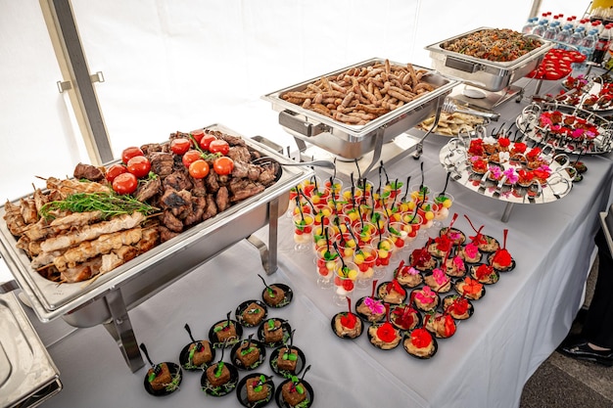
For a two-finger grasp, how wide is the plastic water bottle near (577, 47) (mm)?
55 millimetres.
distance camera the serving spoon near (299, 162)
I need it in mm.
915 millimetres.
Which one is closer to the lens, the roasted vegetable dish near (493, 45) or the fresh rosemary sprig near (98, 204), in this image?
The fresh rosemary sprig.
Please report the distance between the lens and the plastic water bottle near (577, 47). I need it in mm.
2196 millimetres.
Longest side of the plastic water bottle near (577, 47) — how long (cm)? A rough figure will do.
23 centimetres.
